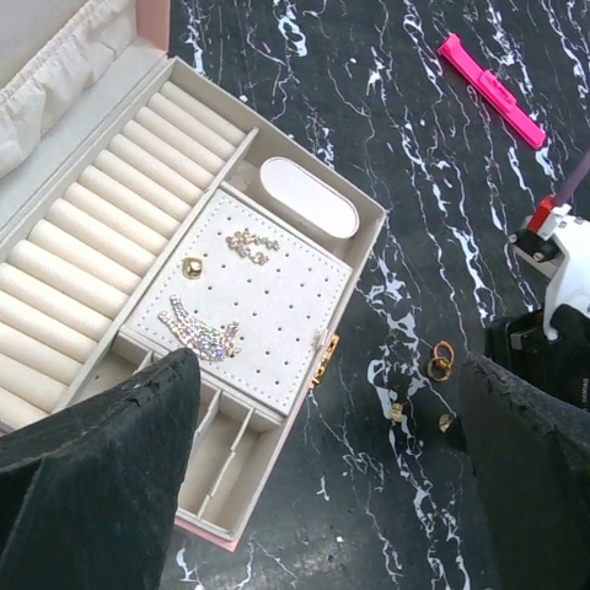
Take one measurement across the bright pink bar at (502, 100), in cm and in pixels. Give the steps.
Physical span ~ 16.0 cm
Edges: (445, 42), (544, 143)
Span in the image = sqrt((544 - 445)**2 + (143 - 42)**2) = 141 px
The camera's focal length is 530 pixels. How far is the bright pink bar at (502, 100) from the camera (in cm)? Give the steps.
Depth = focal length * physical span / span in the image = 530 * 16.0 / 141 = 60.1 cm
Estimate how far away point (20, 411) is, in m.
0.236
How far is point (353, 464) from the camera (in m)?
0.384
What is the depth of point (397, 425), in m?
0.412
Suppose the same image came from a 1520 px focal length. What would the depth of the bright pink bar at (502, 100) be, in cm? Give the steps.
Depth = focal length * physical span / span in the image = 1520 * 16.0 / 141 = 172.5 cm
